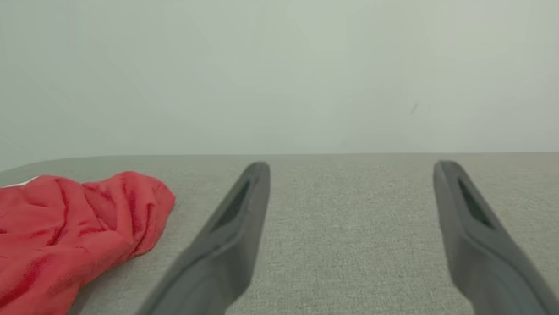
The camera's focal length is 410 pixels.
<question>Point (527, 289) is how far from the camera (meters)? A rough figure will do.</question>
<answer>0.06 meters or so.</answer>
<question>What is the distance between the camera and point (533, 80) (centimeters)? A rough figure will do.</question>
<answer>Maybe 65 centimeters.</answer>
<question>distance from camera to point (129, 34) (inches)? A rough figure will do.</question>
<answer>26 inches.</answer>
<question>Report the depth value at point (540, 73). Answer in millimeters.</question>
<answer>Looks like 640 millimeters.</answer>
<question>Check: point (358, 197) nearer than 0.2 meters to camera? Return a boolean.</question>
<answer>false</answer>
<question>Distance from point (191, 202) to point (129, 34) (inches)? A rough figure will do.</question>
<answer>I get 15 inches.</answer>
